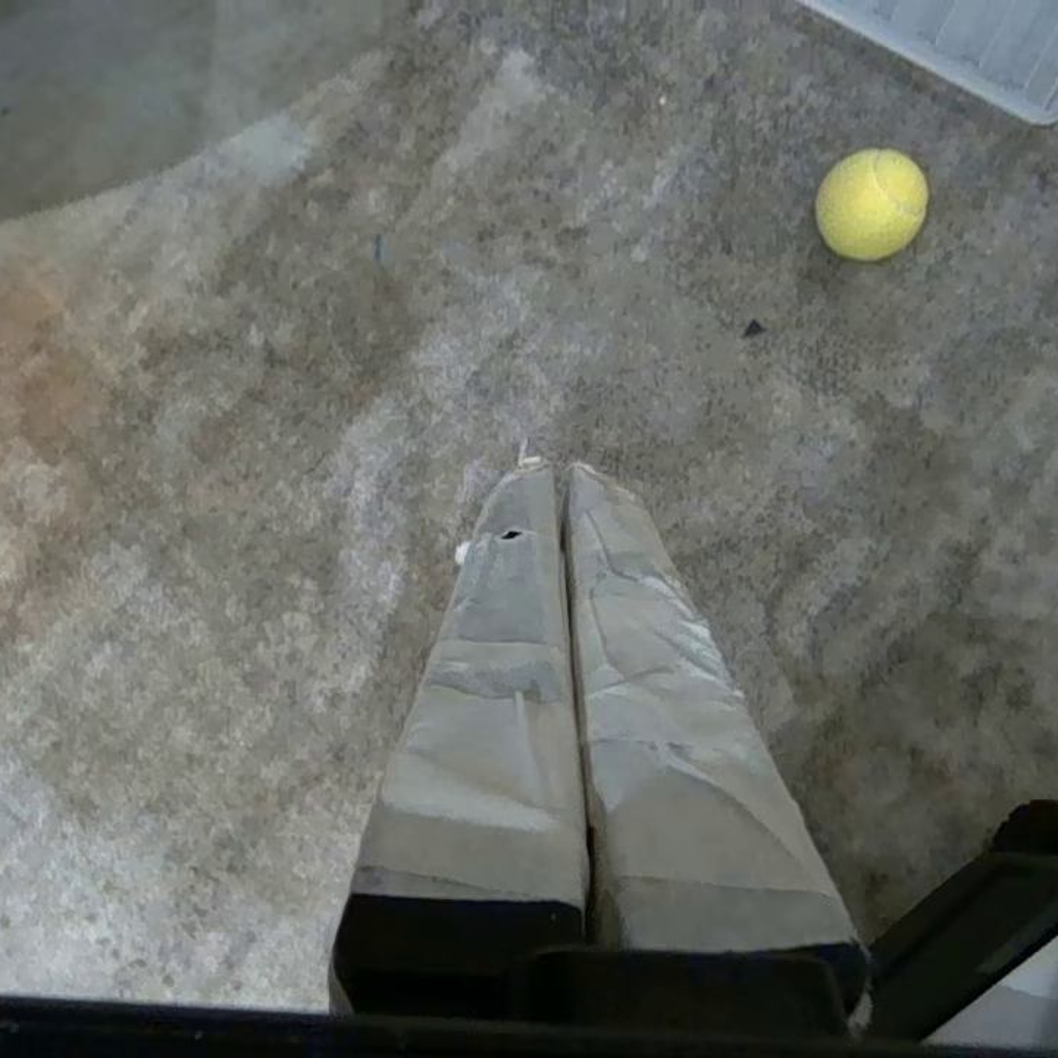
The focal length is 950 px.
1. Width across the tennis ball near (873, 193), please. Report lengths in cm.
6.4 cm
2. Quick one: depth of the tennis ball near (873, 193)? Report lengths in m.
0.574 m
